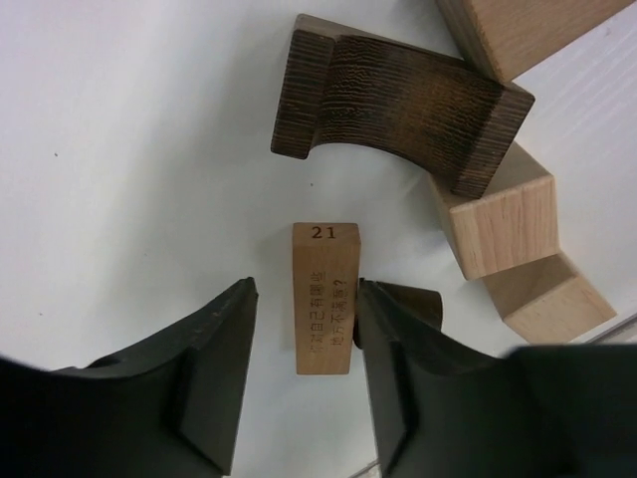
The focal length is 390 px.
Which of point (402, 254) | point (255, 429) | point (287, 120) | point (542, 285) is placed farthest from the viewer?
point (255, 429)

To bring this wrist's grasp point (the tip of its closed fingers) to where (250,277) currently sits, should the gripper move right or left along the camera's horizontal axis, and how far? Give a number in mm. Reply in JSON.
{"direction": "left", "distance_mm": 21}

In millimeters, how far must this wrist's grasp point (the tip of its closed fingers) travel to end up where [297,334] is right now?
21

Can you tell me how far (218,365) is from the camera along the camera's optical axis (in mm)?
97

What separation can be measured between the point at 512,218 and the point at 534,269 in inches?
1.55

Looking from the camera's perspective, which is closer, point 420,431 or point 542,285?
point 420,431

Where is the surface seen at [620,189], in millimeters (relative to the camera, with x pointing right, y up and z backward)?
(109, 18, -141)

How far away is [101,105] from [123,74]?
1.3 cm

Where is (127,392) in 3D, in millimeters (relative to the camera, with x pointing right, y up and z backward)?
(-27, -21, -53)

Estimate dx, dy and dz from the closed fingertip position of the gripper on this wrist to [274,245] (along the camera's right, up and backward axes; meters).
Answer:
(-0.012, 0.016, -0.004)

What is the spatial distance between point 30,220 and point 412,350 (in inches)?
5.75

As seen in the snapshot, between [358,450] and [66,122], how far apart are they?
237 mm

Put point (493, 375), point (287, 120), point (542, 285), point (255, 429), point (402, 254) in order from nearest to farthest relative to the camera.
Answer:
point (493, 375), point (287, 120), point (542, 285), point (402, 254), point (255, 429)

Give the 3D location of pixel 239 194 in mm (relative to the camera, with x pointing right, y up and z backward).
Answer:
(-30, 16, -140)

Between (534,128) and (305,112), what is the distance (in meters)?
0.08

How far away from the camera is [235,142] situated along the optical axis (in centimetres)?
12.9

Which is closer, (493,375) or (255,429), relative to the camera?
(493,375)

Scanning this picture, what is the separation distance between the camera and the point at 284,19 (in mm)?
108

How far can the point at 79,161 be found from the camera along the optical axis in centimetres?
13.1

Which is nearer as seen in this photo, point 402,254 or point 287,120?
point 287,120

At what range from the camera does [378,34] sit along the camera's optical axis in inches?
4.36

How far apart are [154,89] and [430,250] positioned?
0.11 metres

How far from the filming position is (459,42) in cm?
10.5

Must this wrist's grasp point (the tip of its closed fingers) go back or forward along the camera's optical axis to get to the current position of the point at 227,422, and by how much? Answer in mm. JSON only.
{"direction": "back", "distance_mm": 44}

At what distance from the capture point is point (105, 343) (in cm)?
18.4

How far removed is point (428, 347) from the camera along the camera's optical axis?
3.21 inches

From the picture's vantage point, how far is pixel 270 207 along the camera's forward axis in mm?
143
